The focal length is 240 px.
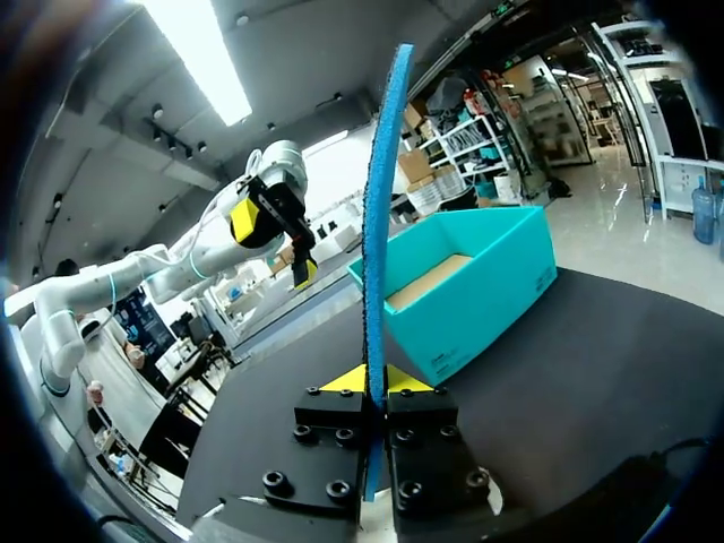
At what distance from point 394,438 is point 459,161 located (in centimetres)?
414.1

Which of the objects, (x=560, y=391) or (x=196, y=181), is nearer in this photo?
(x=560, y=391)

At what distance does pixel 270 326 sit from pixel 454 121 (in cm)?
352.9

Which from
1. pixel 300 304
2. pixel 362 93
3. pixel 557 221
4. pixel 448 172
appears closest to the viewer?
pixel 300 304

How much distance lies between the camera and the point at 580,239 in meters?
1.536

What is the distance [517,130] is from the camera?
2170 mm

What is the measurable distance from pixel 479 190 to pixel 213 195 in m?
4.979

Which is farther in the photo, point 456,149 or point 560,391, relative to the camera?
point 456,149

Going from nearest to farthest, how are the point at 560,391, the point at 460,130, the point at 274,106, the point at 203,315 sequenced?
the point at 560,391, the point at 203,315, the point at 460,130, the point at 274,106

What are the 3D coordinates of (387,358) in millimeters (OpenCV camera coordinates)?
(18, 149, 431)

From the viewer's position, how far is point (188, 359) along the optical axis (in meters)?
1.561

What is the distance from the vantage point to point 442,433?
0.063 m

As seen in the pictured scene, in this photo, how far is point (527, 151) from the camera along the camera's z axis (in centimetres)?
233.2

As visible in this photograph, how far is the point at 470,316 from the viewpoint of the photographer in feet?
0.972

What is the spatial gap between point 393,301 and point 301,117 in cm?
499.4

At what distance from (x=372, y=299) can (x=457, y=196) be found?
56.47 inches

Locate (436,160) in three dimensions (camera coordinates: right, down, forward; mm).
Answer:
(1127, -2293, 4102)

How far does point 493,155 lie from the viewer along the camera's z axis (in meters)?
2.636

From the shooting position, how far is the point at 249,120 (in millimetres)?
2985

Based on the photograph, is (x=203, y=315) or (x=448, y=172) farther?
(x=448, y=172)

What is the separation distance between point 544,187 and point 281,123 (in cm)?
476.3

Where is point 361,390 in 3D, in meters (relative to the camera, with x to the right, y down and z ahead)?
(-0.006, 0.044, 0.086)

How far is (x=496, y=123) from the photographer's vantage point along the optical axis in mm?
2162
